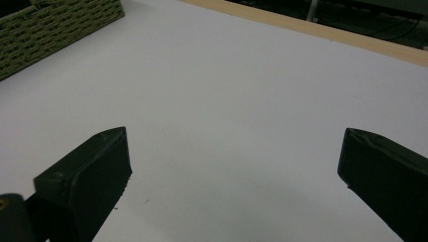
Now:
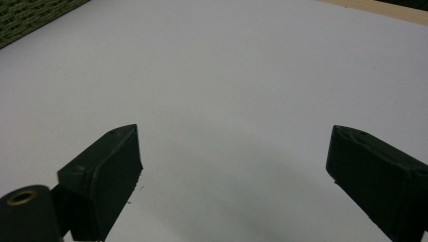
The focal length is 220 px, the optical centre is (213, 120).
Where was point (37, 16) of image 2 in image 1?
[55, 42]
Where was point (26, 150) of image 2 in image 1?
[42, 165]
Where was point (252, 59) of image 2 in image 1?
[248, 86]
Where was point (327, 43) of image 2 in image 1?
[315, 73]
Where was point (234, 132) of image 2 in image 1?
[230, 152]
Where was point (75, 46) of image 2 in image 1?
[87, 70]
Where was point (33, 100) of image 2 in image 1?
[49, 119]
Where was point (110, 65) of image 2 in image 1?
[119, 88]
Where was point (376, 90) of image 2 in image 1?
[357, 116]
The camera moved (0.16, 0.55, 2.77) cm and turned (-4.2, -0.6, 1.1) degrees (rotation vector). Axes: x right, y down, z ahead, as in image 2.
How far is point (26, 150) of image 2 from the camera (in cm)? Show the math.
In image 1: (42, 165)
Lens distortion: small
With the camera's turn undone = (42, 165) rotated by (4.2, 0.6, -1.1) degrees = (49, 151)
Parallax in x = 49 - 26 = 23 px
Pixels from centre = 49 - 213 = -164 px
Depth = (focal length * move right - pixels from centre * move ahead) / parallax = (220 * 0.16 - (-164) * 2.77) / 23 = (35.2 - (-454.28)) / 23 = 489.48 / 23 = 21.3 cm
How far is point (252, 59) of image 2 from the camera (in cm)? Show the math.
In image 1: (248, 86)
Lens distortion: small
With the camera's turn undone = (248, 86) rotated by (4.2, 0.6, -1.1) degrees = (250, 68)
Parallax in y = 68 - 59 = 9 px, too small to triangulate
Estimated depth ≈ 28.4 cm
